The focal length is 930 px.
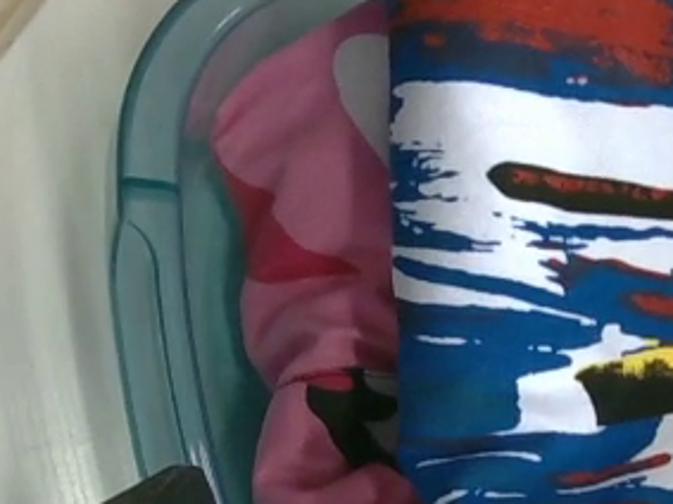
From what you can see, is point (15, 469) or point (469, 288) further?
point (15, 469)

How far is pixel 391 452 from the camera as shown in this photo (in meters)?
0.278

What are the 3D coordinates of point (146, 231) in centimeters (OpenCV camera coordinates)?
(-5.4, -0.5, 28.3)

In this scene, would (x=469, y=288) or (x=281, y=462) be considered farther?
(x=281, y=462)

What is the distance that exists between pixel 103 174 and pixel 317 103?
0.090 m

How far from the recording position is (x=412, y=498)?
0.846ft

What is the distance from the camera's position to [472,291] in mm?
249

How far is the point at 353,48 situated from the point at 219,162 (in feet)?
0.185

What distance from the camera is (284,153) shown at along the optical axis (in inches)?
12.51

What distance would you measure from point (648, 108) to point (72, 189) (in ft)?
0.659

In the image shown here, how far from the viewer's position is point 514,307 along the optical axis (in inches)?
9.91

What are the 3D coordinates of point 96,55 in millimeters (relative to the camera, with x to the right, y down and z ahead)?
(-85, -70, 366)

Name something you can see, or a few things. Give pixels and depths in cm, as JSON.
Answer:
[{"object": "pink camouflage garment", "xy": [298, 412], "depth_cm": 28.8}]

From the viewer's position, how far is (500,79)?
25.2 centimetres

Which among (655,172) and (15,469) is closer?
(655,172)

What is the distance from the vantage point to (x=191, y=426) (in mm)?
278

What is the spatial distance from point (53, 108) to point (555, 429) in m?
0.213

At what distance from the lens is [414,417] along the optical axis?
253 mm
